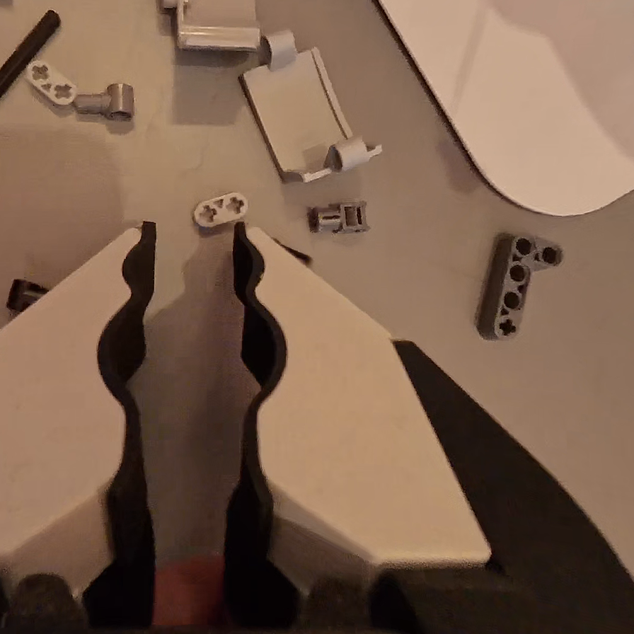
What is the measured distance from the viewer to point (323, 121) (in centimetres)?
16.7

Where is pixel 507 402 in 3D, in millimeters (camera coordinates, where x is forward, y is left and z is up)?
(181, -52, -23)

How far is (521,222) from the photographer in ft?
0.61

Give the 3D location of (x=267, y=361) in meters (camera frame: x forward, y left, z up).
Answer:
(0.104, 0.010, -0.008)

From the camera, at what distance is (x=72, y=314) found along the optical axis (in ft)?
0.30

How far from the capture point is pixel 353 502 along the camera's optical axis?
0.07 m

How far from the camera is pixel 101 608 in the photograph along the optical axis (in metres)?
0.14

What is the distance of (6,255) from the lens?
0.14 m

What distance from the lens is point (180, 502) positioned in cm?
15.1

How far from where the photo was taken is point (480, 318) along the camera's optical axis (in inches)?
7.05

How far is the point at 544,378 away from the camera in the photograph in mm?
185
